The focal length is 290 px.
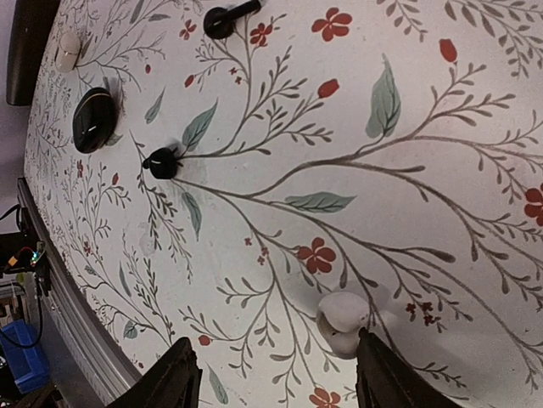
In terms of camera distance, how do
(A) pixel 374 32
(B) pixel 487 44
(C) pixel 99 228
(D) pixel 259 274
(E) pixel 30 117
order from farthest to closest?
(E) pixel 30 117 > (C) pixel 99 228 > (D) pixel 259 274 > (A) pixel 374 32 > (B) pixel 487 44

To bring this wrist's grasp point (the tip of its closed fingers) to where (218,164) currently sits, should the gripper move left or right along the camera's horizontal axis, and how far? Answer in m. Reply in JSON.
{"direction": "left", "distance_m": 0.028}

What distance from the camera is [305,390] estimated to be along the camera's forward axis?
11.9 centimetres

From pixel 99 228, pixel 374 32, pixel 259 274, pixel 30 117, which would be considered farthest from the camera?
pixel 30 117

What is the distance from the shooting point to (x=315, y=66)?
0.11 metres

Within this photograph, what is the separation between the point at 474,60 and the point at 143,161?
0.17 meters

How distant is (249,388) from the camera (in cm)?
13.7

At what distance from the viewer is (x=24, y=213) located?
0.40 meters

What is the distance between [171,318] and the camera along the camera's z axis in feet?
0.55

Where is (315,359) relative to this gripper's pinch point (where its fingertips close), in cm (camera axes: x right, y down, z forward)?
(1.8, 1.7, 2.2)

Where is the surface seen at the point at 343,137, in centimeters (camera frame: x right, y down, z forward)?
(2.6, -2.4, 10.4)

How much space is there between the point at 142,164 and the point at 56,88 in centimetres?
27.2

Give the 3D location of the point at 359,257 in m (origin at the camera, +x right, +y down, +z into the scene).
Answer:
(0.032, 0.021, 0.104)

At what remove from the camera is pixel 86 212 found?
23.1 cm

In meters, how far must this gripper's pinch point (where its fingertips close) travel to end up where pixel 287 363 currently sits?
0.04

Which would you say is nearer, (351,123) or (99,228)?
(351,123)

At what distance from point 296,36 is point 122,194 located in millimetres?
156

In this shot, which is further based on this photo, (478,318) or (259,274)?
(259,274)

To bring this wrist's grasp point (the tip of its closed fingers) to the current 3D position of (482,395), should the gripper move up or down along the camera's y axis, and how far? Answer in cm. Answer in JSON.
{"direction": "down", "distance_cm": 2.4}

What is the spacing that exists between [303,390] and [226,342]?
0.05 m

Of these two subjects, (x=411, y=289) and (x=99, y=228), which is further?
(x=99, y=228)

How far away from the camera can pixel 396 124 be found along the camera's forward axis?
3.68 inches

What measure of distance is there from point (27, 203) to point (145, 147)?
435 millimetres

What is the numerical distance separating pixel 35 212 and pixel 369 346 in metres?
0.53

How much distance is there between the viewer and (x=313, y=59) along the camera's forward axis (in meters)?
0.11

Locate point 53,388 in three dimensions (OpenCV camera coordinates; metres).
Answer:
(-0.636, 0.539, 0.546)

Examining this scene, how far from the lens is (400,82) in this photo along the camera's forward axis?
3.59 inches
